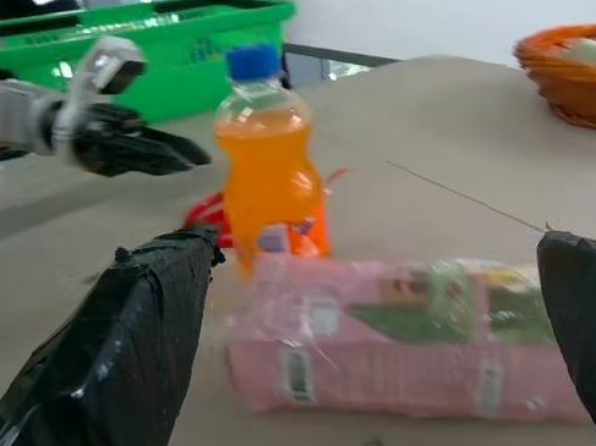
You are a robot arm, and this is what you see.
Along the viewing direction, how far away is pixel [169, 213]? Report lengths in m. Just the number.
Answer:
0.435
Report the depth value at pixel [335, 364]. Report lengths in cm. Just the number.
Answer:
21.4
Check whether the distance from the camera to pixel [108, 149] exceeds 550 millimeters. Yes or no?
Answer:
no
